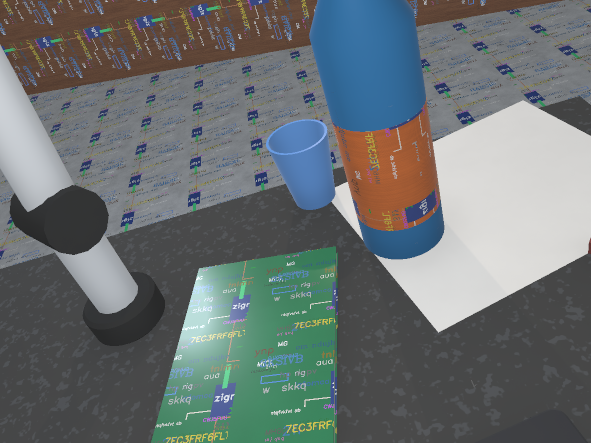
distance from camera to the book at (x=254, y=367)? I need it in centimeters.
The depth is 50.6 centimeters.
Please report the distance between the lens and the cup at (x=306, y=164). I need it in centimeters.
I'd say 62.4 centimeters.
How far away from the viewer does the spot at (x=30, y=131) sit? I need it in centimeters.
Somewhere near 46.5 centimeters.
The spot at (x=553, y=58) — depth? I need it in centimeters.
Maybe 229.6 centimeters.
